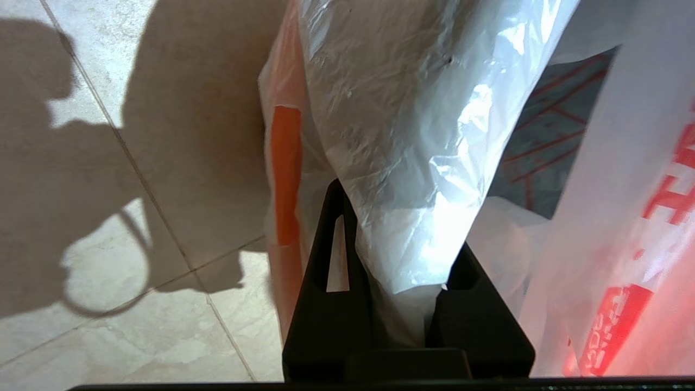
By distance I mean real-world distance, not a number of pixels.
The distance of the spot at pixel (164,299) from the spot at pixel (245,58) is about 249 millimeters.
Looking through the camera, the spot at pixel (237,64) is about 320 millimeters away.
Comparing the spot at pixel (82,24) and the spot at pixel (164,299), the smaller distance from the camera belongs to the spot at pixel (82,24).
When the spot at pixel (245,58) and the spot at pixel (117,81) are compared by camera distance, the farther is the spot at pixel (245,58).
From where the picture was taken, the spot at pixel (144,227) is about 322 millimeters away.
Seen from the camera, the spot at pixel (78,146) lies at a depth of 278 millimeters.
